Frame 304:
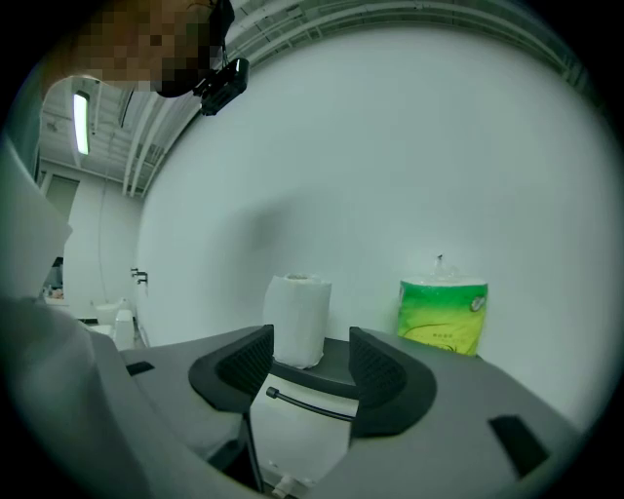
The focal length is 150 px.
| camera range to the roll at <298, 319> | 142 mm |
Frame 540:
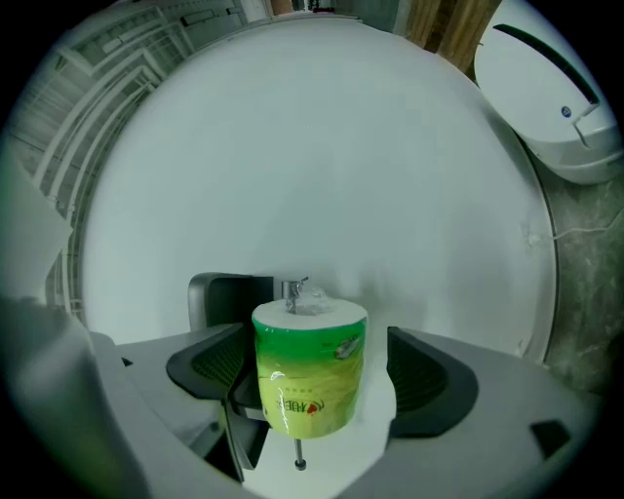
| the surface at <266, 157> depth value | 205 mm |
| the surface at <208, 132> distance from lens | 226 mm |
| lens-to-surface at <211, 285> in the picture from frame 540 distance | 105 mm |
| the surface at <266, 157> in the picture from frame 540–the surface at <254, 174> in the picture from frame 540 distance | 35 mm |
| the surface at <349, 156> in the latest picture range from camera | 195 mm |
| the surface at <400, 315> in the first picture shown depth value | 139 mm |
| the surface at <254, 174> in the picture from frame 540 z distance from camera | 204 mm |
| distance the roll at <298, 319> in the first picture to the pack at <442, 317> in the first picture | 133 mm |
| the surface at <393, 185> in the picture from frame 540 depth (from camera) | 186 mm |
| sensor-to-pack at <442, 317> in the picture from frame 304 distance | 92 mm |
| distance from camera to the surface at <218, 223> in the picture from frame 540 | 201 mm |
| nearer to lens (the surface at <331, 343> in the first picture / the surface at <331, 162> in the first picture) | The surface at <331, 343> in the first picture |
